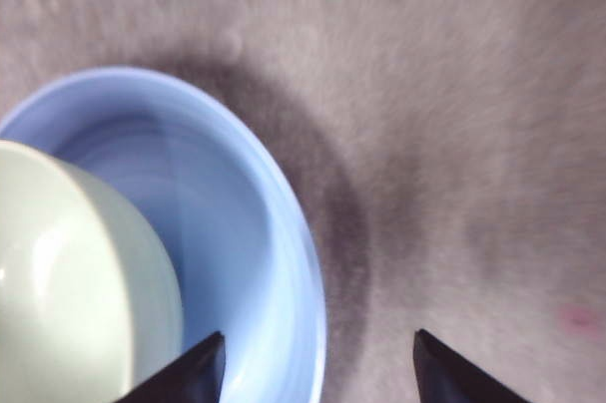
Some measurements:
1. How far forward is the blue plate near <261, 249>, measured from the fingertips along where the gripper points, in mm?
The blue plate near <261, 249>: 71 mm.
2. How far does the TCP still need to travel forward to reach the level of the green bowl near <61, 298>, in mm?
Roughly 82 mm.
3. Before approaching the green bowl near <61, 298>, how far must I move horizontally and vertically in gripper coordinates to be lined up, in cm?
Go 12.0 cm left and 3.0 cm down.
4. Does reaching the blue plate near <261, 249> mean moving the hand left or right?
That's left.
